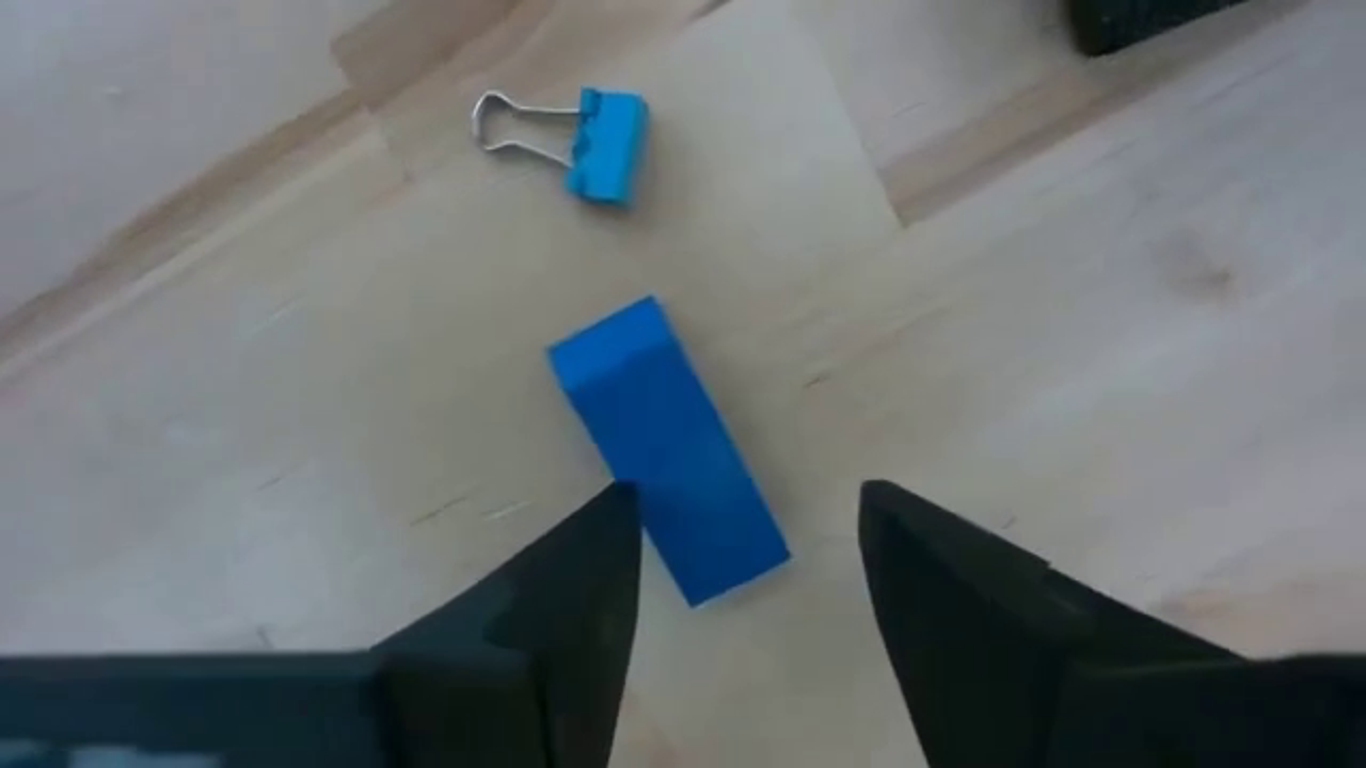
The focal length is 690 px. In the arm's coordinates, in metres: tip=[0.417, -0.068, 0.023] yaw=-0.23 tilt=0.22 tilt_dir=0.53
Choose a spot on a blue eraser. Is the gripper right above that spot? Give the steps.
Blue eraser: pixel (666, 446)
Spot straight below the gripper: (752, 510)
Gap right in the image ≈ -0.014 m
Gap up in the image ≈ 0.012 m
Image right, in the arm's axes = (cos(yaw), sin(yaw)) = (cos(-0.23), sin(-0.23)) = (0.974, -0.228)
Image up, in the arm's axes = (-sin(yaw), cos(yaw)) = (0.228, 0.974)
Move = gap right · image right + gap up · image up = -0.014 · (0.974, -0.228) + 0.012 · (0.228, 0.974) = (-0.011, 0.015) m
Target = tip + move = (0.417, -0.068) + (-0.011, 0.015) = (0.406, -0.053) m
Distance to move = √((-0.011)² + 0.015²) = 0.019 m
Lined up (within 0.02 m)? 0.019 < 0.02, so yes
